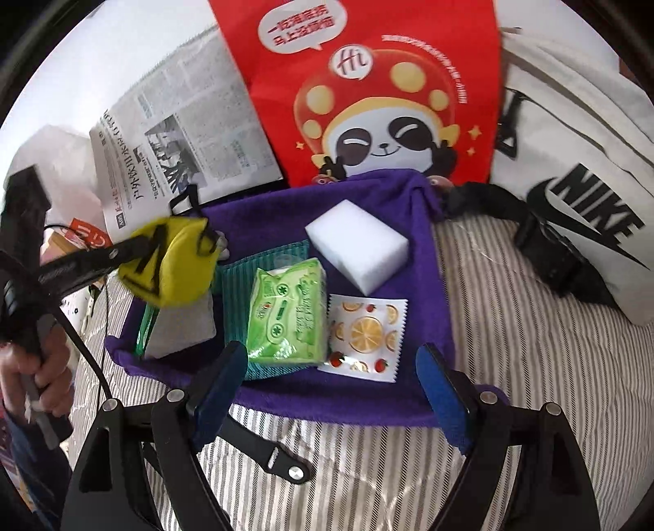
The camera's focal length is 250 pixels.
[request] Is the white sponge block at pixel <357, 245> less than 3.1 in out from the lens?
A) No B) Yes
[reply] A
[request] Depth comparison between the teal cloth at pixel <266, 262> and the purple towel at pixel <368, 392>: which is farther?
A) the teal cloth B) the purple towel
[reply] A
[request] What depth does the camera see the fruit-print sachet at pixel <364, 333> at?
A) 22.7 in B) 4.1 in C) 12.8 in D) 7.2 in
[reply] D
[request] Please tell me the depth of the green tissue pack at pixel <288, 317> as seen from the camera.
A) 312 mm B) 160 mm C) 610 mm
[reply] B
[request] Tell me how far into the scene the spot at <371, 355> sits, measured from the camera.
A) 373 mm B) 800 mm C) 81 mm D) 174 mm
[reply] D
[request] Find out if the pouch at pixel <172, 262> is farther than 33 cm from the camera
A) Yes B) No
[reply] B
